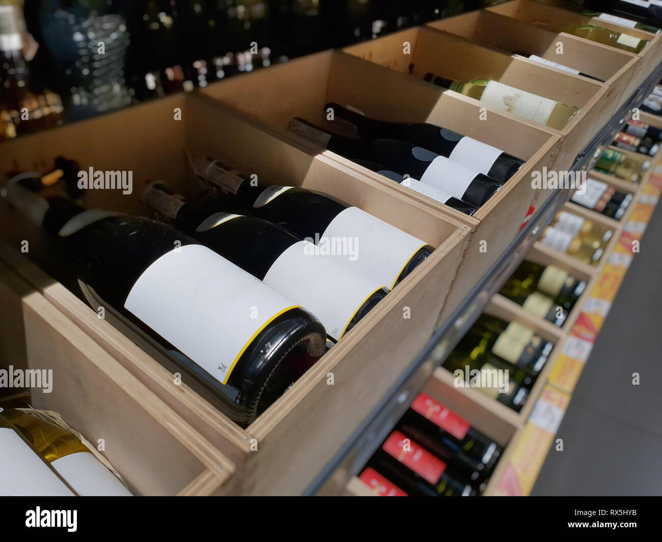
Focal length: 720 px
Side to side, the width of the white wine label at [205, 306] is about 10.0 cm.
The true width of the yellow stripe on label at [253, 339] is 0.3 cm.
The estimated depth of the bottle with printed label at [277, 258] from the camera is 62.0 cm.
